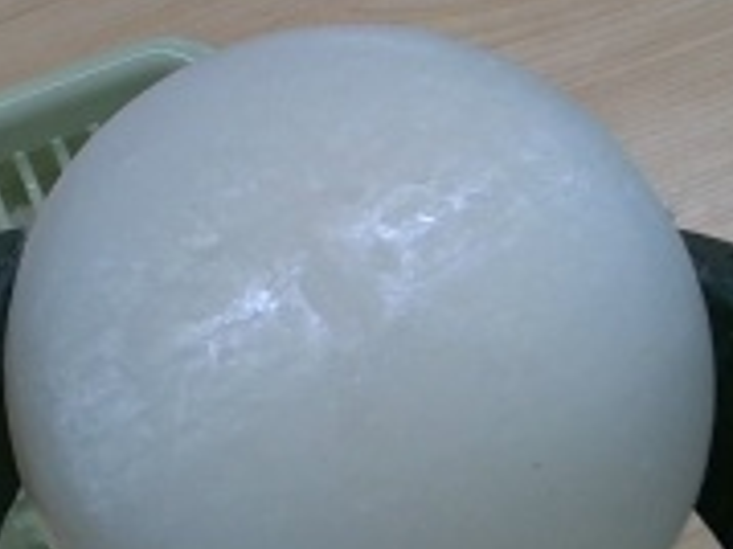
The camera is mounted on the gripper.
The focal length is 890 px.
- camera range to the white ball @ 362,374: 69 mm
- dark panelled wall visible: no
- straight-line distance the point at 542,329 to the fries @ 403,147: can't see any fries
